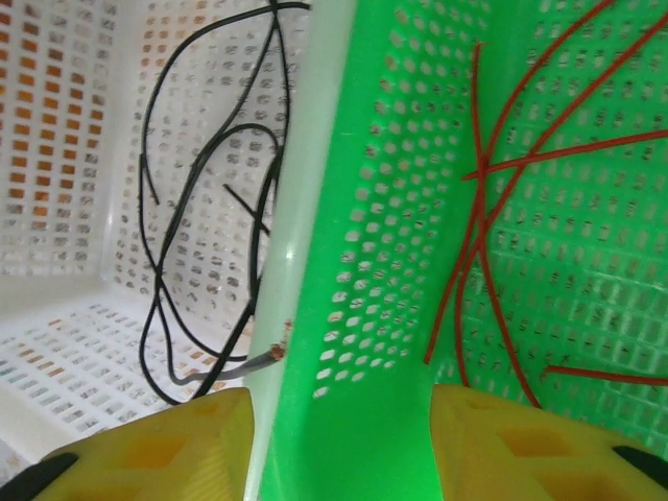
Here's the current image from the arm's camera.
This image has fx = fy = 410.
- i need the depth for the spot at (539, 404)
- 7.3 inches
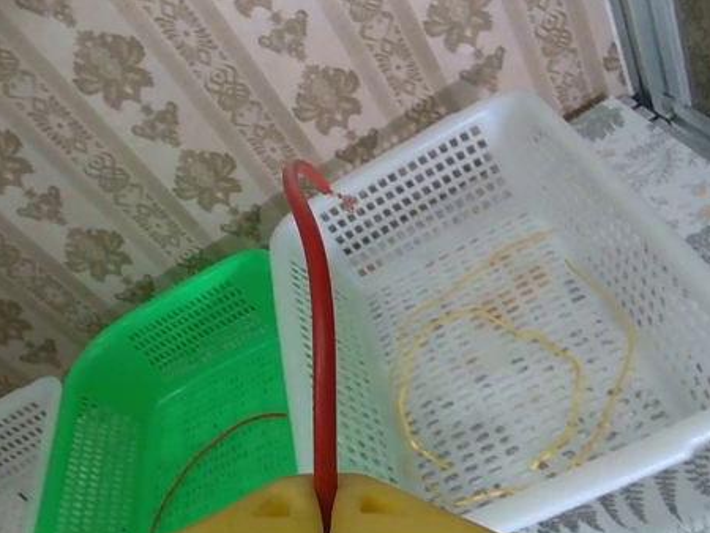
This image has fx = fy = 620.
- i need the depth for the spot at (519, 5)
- 22.6 inches
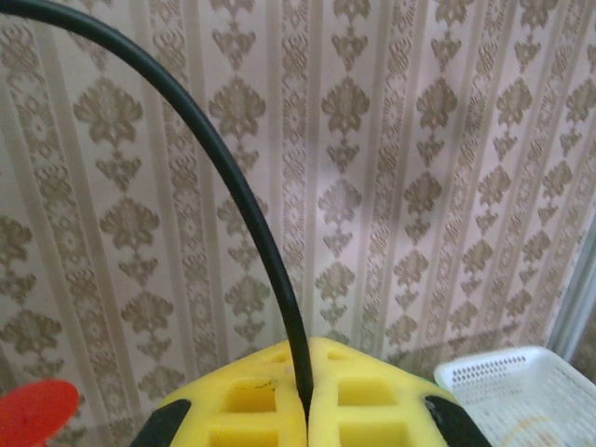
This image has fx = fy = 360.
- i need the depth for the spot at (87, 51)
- 14.4 inches
